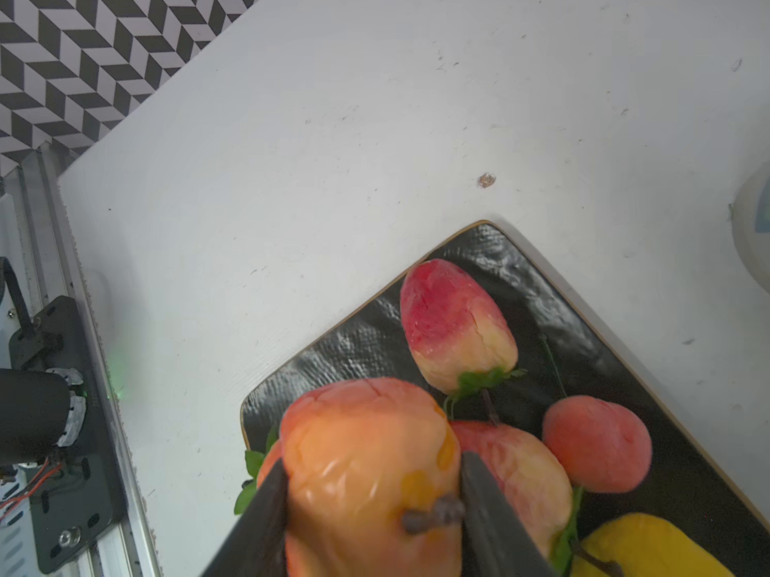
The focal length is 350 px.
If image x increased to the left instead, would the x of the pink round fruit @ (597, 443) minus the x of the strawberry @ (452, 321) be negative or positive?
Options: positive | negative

negative

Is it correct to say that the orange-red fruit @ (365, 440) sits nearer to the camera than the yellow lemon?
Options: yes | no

yes

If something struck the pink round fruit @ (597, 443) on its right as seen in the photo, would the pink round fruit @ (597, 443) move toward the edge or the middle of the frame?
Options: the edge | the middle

the middle

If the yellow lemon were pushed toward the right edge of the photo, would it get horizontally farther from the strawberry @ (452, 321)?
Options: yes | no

yes

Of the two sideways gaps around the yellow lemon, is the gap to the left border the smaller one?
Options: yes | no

no

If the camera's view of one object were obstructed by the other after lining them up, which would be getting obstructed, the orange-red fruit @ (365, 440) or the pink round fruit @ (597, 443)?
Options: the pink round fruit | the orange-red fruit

the pink round fruit

